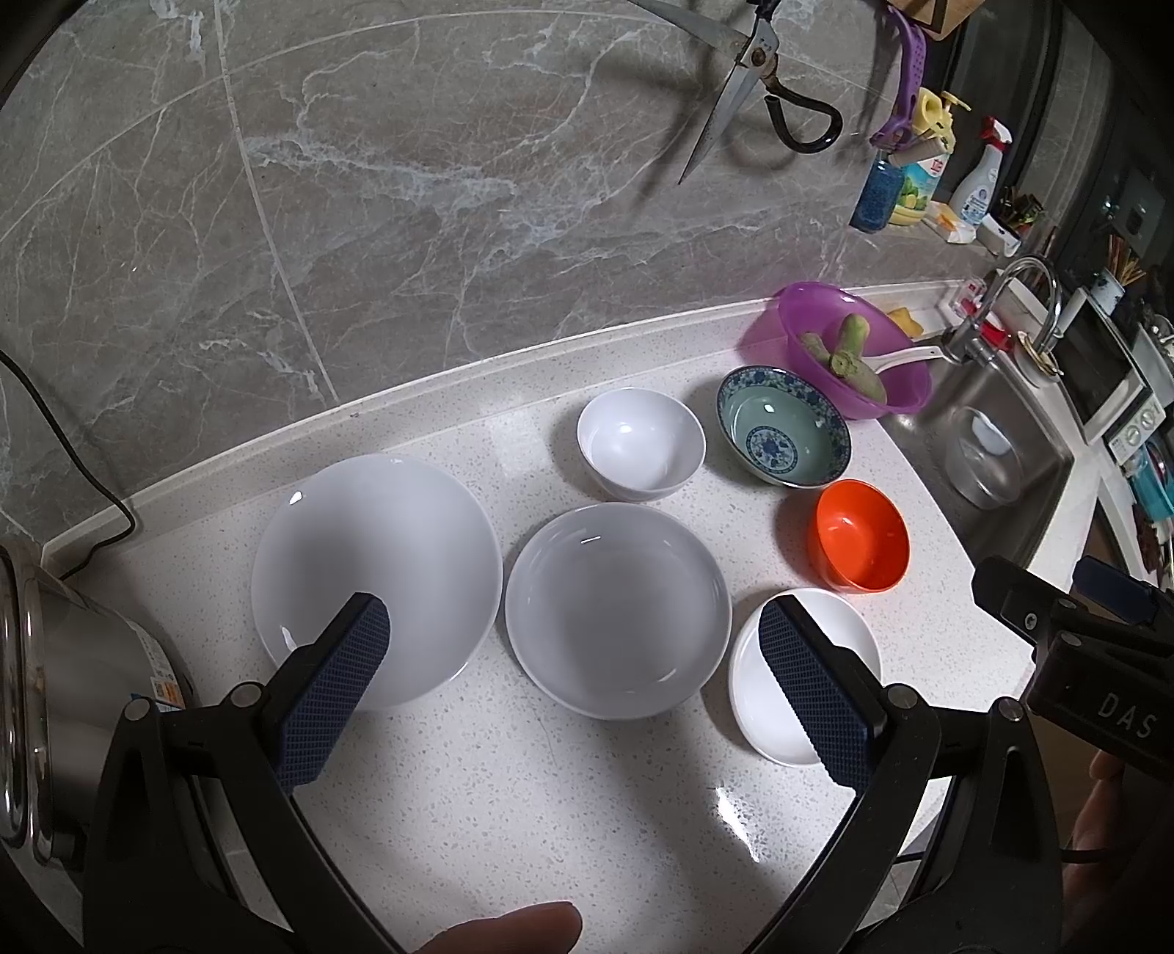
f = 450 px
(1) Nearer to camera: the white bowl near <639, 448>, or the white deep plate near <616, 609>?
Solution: It's the white deep plate.
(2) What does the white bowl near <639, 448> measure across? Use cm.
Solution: Around 10.8 cm across.
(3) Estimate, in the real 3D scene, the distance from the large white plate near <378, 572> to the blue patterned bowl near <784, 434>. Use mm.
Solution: Roughly 417 mm.
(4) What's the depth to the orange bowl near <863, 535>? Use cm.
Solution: Depth: 38.0 cm.
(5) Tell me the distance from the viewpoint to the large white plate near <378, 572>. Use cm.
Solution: 34.5 cm, roughly.
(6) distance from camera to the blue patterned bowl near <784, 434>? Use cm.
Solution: 44.3 cm from the camera.
